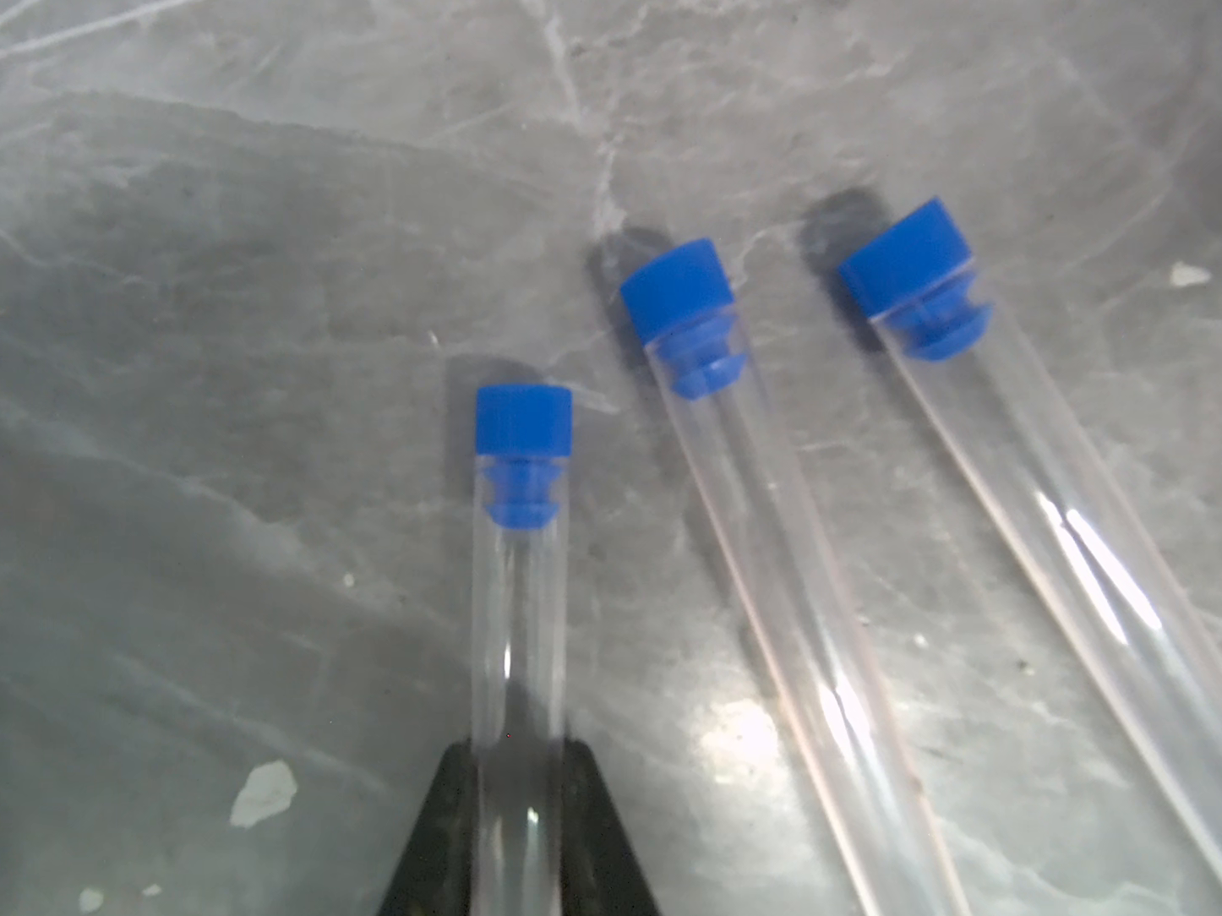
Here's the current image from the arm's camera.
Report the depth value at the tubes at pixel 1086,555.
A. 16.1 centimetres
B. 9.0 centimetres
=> B. 9.0 centimetres
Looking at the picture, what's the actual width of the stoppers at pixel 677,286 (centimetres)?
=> 1.4 centimetres
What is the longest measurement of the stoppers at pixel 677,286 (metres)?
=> 0.021 metres
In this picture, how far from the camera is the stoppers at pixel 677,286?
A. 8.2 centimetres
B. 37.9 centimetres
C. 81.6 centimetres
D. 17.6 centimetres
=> A. 8.2 centimetres
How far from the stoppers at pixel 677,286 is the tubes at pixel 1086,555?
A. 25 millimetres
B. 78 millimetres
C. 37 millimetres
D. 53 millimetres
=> B. 78 millimetres
